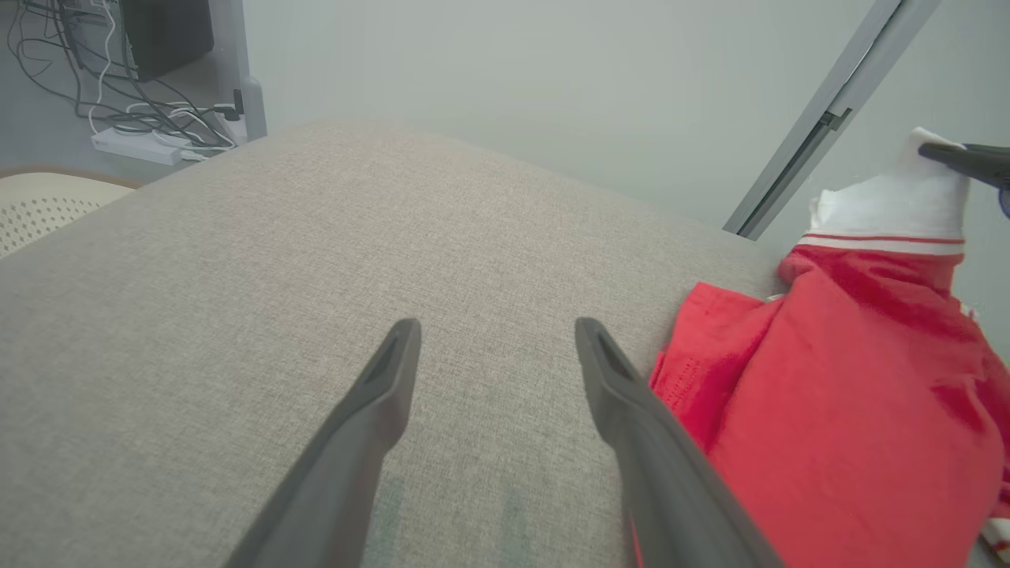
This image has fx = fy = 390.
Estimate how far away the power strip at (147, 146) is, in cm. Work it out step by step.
Real size ≈ 20.9 cm
Edges: (91, 136), (181, 152)
Size in pixels = sqrt((181 - 91)^2 + (152 - 136)^2) = 91 px
Depth = focal length * real size / size in pixels = 390 * 20.9 / 91 = 89.6 cm
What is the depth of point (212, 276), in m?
0.195
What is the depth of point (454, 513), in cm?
14.4
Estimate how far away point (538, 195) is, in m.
0.348
